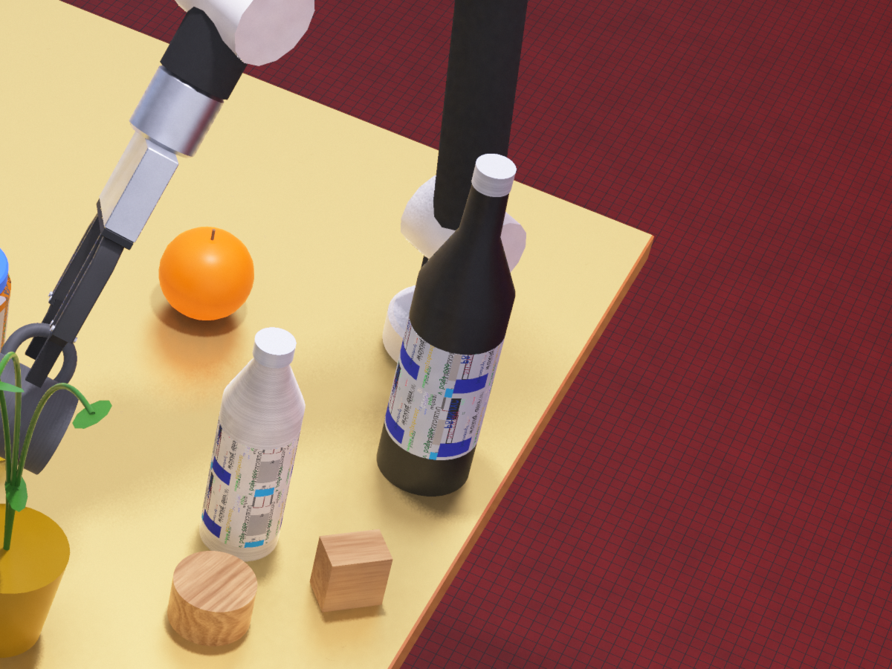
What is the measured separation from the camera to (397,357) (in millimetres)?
2258

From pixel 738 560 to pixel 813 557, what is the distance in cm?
10.1

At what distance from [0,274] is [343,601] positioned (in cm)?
36.4

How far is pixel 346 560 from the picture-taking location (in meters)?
2.007

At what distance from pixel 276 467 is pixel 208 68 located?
12.15 inches

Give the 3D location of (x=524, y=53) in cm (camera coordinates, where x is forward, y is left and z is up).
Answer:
(412.3, -11.9, 42.8)

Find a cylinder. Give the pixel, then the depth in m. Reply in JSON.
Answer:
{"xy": [212, 598], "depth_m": 1.970}

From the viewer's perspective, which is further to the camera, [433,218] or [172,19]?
[172,19]

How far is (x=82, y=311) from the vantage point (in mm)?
1881

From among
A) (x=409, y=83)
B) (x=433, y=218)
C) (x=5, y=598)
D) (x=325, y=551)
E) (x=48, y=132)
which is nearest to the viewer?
(x=5, y=598)

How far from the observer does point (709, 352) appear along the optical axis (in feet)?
11.978

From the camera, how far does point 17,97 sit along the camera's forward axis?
2449 mm

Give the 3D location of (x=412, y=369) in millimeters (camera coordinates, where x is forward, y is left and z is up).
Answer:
(2081, 25, -27)

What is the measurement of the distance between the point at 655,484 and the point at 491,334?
4.623ft

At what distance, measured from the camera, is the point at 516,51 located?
2060mm

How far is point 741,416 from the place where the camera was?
356.1cm

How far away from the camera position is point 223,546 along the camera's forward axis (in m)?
2.049

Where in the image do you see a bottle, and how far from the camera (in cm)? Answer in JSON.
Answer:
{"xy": [451, 346], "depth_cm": 204.9}
